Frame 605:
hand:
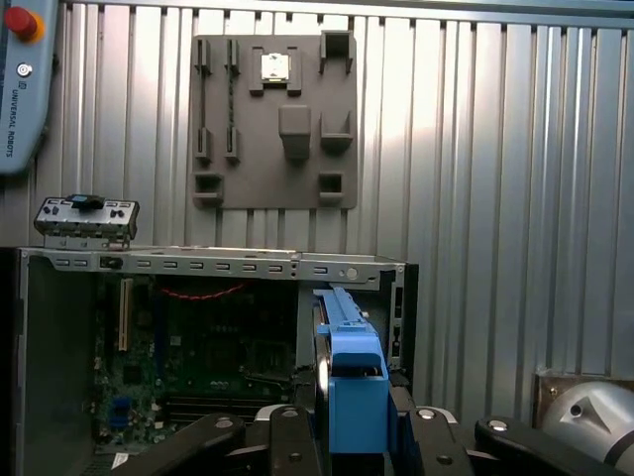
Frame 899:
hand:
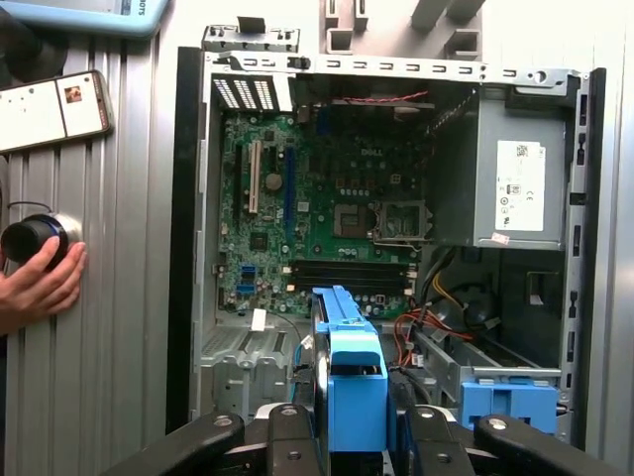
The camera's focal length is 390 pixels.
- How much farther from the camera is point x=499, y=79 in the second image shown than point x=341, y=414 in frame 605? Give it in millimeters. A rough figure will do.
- 189 mm
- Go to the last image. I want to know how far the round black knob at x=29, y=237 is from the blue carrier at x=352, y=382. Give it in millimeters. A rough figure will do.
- Approximately 462 mm
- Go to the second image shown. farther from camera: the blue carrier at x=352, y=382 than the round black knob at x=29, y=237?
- No
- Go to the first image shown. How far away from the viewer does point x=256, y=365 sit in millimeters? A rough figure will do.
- Approximately 478 mm
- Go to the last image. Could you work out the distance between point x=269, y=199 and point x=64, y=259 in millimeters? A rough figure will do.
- Approximately 255 mm
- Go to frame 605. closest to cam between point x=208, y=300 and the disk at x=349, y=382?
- The disk at x=349, y=382
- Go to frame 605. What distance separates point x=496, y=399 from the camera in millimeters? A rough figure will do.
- Approximately 506 mm
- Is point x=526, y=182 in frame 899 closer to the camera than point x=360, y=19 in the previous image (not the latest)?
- Yes
